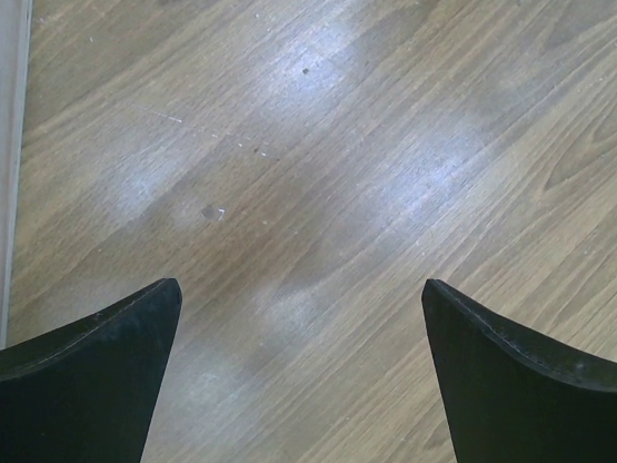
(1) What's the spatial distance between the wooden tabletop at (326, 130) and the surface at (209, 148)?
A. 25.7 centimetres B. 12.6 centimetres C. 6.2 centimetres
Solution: C
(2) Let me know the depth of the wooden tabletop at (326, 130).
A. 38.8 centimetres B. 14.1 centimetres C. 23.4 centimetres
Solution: C
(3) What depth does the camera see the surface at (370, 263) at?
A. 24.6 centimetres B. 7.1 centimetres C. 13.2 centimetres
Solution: A
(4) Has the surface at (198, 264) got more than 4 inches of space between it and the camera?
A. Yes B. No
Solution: A
